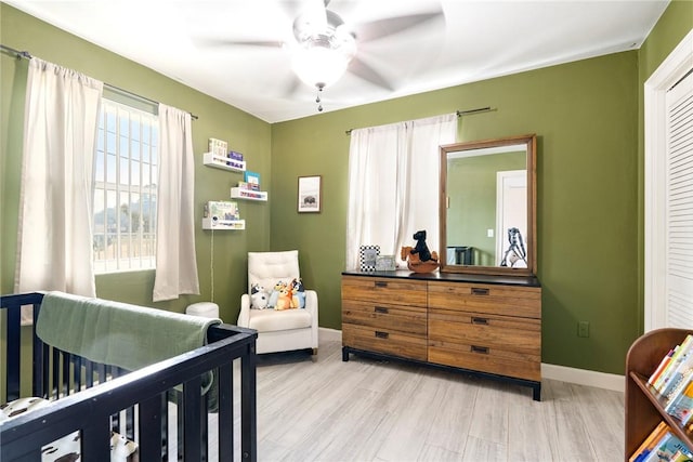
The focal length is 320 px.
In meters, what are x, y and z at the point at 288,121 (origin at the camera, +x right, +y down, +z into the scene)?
(-0.71, -1.34, 3.87)

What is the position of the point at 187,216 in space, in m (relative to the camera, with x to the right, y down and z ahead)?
(-1.45, -0.13, 2.89)

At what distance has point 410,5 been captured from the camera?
1.88m

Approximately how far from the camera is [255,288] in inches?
122

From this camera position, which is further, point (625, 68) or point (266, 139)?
point (266, 139)

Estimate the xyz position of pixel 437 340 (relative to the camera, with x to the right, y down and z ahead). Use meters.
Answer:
(0.73, 0.87, 2.52)

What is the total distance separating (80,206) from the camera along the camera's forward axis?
7.16ft

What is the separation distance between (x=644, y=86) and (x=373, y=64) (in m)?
1.91

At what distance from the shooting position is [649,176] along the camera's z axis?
2.14 meters

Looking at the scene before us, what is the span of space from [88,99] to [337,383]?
9.11 ft

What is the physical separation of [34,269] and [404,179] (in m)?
2.90

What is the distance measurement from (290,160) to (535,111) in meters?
2.56

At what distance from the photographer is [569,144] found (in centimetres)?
255

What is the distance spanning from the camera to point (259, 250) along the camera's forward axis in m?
3.81

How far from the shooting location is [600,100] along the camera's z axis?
2.45 m

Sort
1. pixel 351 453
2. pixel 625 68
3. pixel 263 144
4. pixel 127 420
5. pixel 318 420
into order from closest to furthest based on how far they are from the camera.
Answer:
1. pixel 127 420
2. pixel 351 453
3. pixel 318 420
4. pixel 625 68
5. pixel 263 144

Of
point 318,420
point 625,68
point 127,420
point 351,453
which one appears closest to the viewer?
point 127,420

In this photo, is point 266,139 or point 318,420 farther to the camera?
point 266,139

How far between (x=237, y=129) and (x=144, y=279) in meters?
1.83

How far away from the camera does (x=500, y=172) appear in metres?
2.74

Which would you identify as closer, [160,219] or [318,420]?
[318,420]

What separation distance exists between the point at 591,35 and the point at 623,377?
2499 mm

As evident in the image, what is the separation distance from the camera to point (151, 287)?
2678mm
